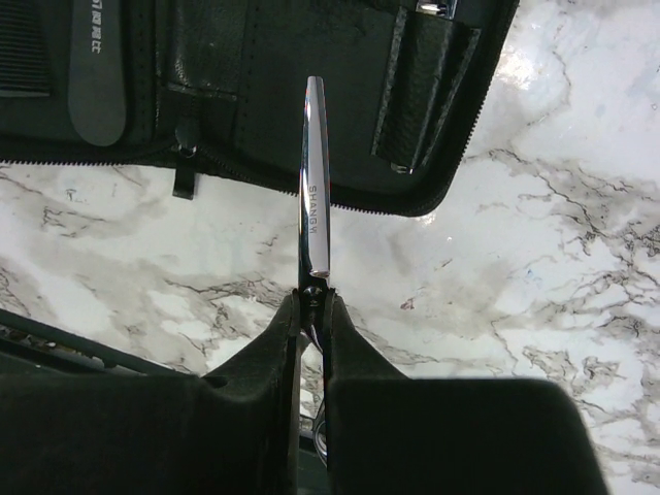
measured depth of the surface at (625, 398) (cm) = 26.2
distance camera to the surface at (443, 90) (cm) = 15.0
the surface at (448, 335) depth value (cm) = 23.0
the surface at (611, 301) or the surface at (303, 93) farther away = surface at (611, 301)
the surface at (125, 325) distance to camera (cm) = 22.1
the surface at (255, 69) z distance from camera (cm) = 14.9
